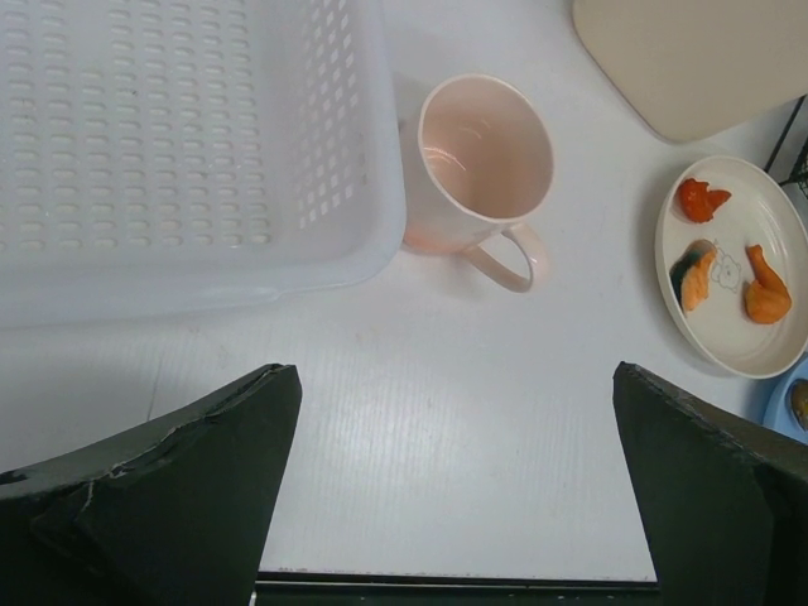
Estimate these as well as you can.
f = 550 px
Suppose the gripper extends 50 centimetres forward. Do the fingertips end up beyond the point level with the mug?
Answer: yes
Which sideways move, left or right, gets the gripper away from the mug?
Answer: left
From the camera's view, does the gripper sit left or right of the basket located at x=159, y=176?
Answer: right
